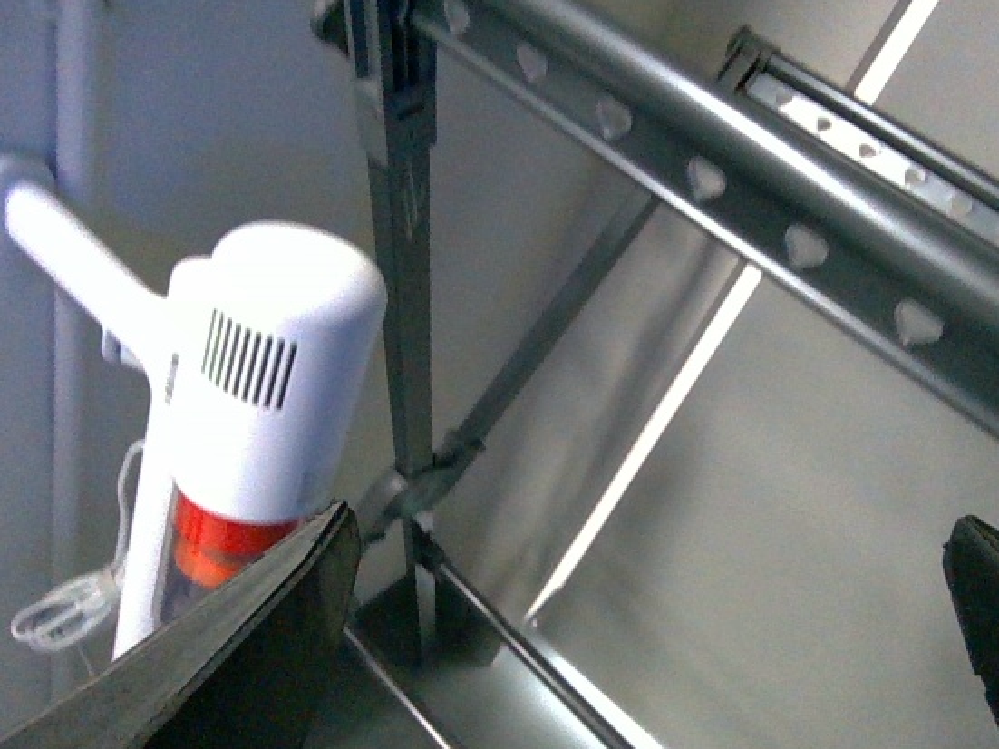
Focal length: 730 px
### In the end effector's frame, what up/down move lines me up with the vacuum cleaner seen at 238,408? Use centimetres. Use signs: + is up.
-14.5

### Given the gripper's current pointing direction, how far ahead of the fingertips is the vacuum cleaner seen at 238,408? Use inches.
10.9

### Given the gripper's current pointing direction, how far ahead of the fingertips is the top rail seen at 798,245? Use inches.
8.6

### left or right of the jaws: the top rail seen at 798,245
right

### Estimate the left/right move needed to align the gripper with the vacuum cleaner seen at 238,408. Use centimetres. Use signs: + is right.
-20.6

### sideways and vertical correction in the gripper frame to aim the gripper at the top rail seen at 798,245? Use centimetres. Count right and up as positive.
[8.3, -3.0]

